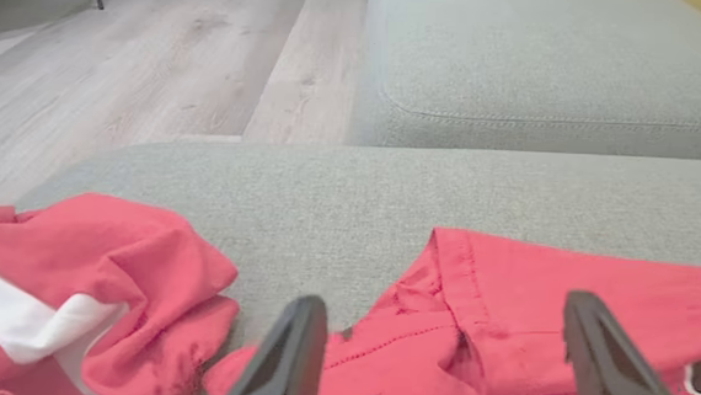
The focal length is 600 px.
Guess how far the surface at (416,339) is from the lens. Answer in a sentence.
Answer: The camera is separated from the surface at (416,339) by 238 mm.
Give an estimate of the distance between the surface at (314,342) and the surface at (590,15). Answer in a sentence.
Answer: Measured point to point, the surface at (314,342) and the surface at (590,15) are 842 mm apart.
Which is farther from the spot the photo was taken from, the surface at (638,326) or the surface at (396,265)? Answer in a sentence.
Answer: Of the surface at (638,326) and the surface at (396,265), the more distant from the viewpoint is the surface at (396,265).
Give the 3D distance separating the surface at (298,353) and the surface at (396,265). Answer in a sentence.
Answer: The actual distance between the surface at (298,353) and the surface at (396,265) is close to 229 mm.
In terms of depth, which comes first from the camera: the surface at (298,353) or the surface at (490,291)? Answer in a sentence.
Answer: Of the surface at (490,291) and the surface at (298,353), the one nearer the lens is the surface at (298,353).
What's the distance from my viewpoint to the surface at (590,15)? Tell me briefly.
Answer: The surface at (590,15) sits 816 mm from the camera.
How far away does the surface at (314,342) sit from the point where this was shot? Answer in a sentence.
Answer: The surface at (314,342) lies at roughly 95 mm from the camera.
